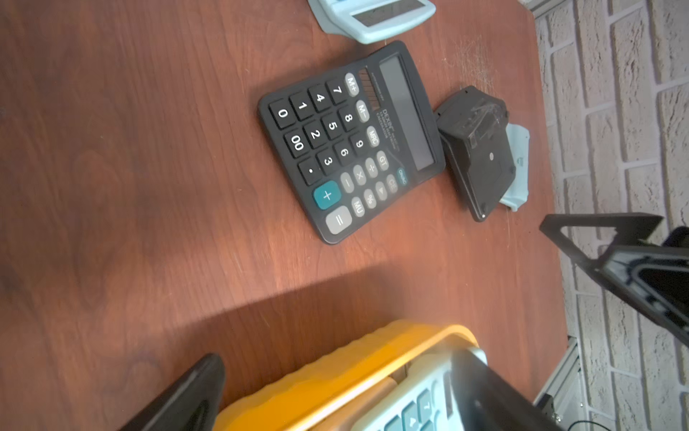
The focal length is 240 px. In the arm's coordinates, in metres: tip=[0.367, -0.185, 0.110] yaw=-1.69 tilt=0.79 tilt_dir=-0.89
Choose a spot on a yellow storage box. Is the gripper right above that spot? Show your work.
Yellow storage box: at (334, 369)
Where the gripper would land: (261, 303)
Offset right in the picture ≈ 0.041 m
Offset up in the picture ≈ -0.041 m
Picture right, in the arm's axes = (cos(yaw), sin(yaw)) = (cos(-1.69), sin(-1.69)) = (-0.119, -0.993)
Picture up, in the arm's axes = (-sin(yaw), cos(yaw)) = (0.993, -0.119)
Move = offset right * picture right + offset up * picture up = 0.041 * (-0.119, -0.993) + (-0.041) * (0.993, -0.119) = (-0.046, -0.036) m
Target = tip + move = (0.367, -0.185) + (-0.046, -0.036) = (0.321, -0.221) m
Distance to move = sqrt((-0.046)^2 + (-0.036)^2) = 0.058 m
Lined up (within 0.02 m)? 0.058 >= 0.02, so no
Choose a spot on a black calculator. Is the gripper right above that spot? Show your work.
Black calculator: at (350, 141)
Where the gripper would land: (261, 303)
Offset right in the picture ≈ 0.064 m
Offset up in the picture ≈ 0.120 m
Picture right, in the arm's axes = (cos(yaw), sin(yaw)) = (cos(-1.69), sin(-1.69)) = (-0.119, -0.993)
Picture up, in the arm's axes = (-sin(yaw), cos(yaw)) = (0.993, -0.119)
Move = offset right * picture right + offset up * picture up = 0.064 * (-0.119, -0.993) + 0.120 * (0.993, -0.119) = (0.112, -0.078) m
Target = tip + move = (0.367, -0.185) + (0.112, -0.078) = (0.479, -0.263) m
Distance to move = sqrt(0.112^2 + (-0.078)^2) = 0.136 m
Lined up (within 0.02 m)? 0.136 >= 0.02, so no
